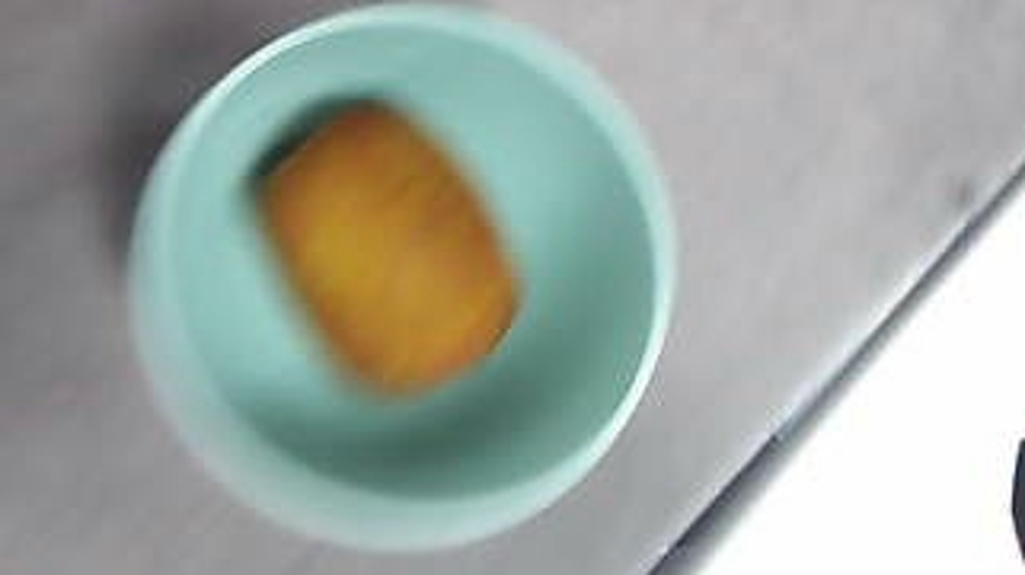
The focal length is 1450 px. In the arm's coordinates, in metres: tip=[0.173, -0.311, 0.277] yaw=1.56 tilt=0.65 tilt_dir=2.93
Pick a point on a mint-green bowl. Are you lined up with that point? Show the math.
Mint-green bowl: pixel (442, 467)
Where the gripper would land if it went straight down: (345, 516)
Gap right in the picture ≈ 0.022 m
Gap up in the picture ≈ 0.010 m
Picture right, in the arm's axes = (cos(yaw), sin(yaw)) = (cos(1.56), sin(1.56)) = (0.011, 1.000)
Picture up, in the arm's axes = (-sin(yaw), cos(yaw)) = (-1.000, 0.011)
Move = gap right * picture right + gap up * picture up = 0.022 * (0.011, 1.000) + 0.010 * (-1.000, 0.011) = (-0.010, 0.022) m
New position = tip + move = (0.173, -0.311) + (-0.010, 0.022) = (0.163, -0.289) m
Length of the move = sqrt((-0.010)^2 + 0.022^2) = 0.024 m
Lined up (within 0.02 m)? 0.024 >= 0.02, so no
